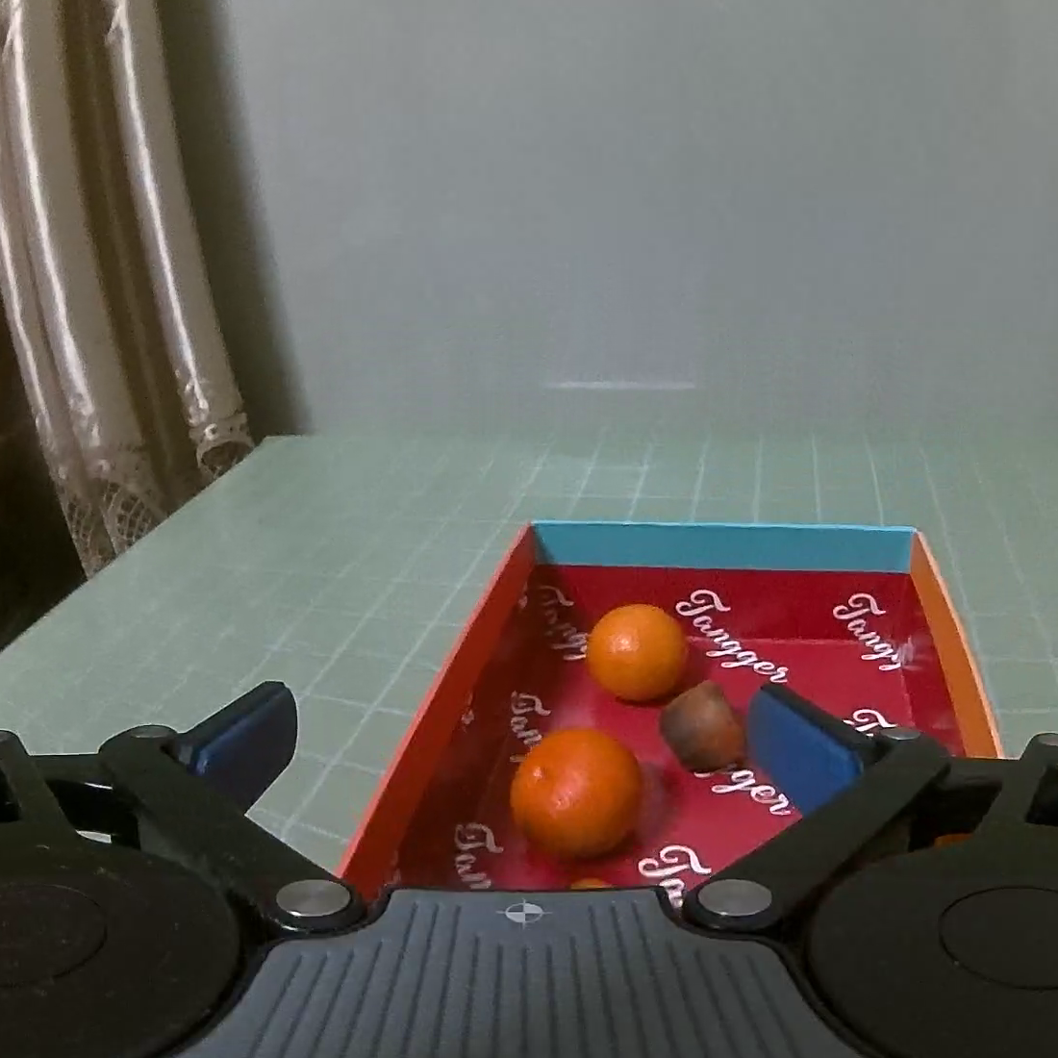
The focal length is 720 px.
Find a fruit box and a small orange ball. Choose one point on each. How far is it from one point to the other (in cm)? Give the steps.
Fruit box: pixel (843, 615), depth ≈ 28.3 cm
Small orange ball: pixel (634, 653), depth ≈ 26.4 cm
Gap across the image ≈ 9.5 cm
Depth gap = 28.3 − 26.4 = 1.9 cm
Total distance = √(gap across the image² + depth gap²) = √(9.5² + 1.9²) = 9.7 cm
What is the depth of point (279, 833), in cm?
23.6
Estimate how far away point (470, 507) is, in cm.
45.7
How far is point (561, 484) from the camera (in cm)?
46.8
